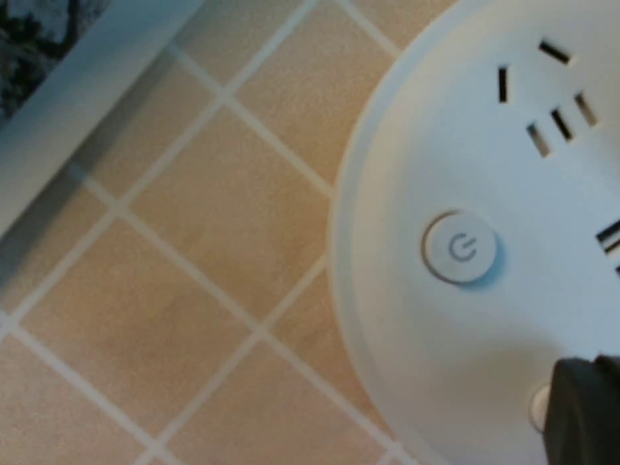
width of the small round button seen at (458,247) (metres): 0.016
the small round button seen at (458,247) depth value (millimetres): 128
